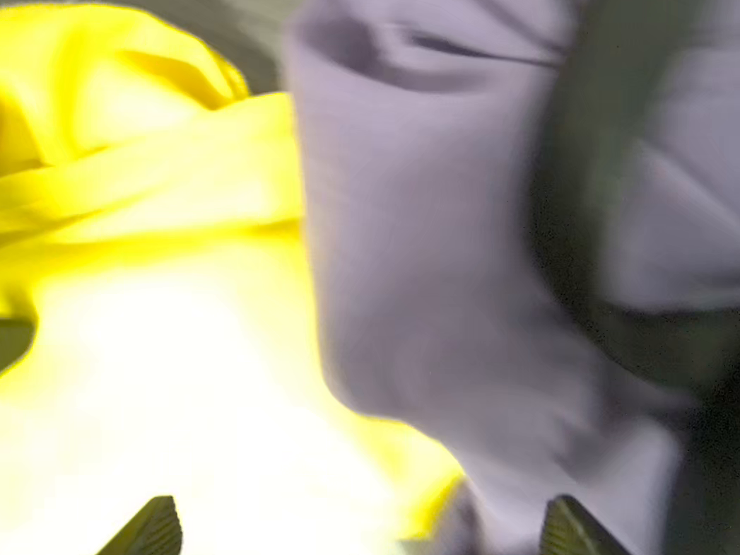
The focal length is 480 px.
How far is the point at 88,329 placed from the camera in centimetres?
17.8

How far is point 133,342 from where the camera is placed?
0.18 metres

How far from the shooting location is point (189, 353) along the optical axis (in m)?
0.18

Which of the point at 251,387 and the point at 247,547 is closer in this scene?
the point at 251,387

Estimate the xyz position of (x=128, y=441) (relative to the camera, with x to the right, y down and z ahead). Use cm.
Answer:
(-9.1, 5.7, 18.3)

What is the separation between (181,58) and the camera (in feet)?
0.61

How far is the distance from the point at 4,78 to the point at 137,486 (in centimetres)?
15.4

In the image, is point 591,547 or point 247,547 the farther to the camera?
point 247,547

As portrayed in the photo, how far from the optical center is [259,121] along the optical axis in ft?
0.59

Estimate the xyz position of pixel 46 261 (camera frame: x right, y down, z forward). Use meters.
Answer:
(-0.121, -0.006, 0.178)

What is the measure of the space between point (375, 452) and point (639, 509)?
10.2 centimetres

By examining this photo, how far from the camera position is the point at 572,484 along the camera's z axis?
185 millimetres

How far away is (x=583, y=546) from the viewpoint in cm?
9.0

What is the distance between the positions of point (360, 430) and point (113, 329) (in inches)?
3.89

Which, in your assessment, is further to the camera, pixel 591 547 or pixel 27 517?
pixel 27 517

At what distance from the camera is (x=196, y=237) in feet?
0.60

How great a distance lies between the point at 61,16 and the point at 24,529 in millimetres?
182
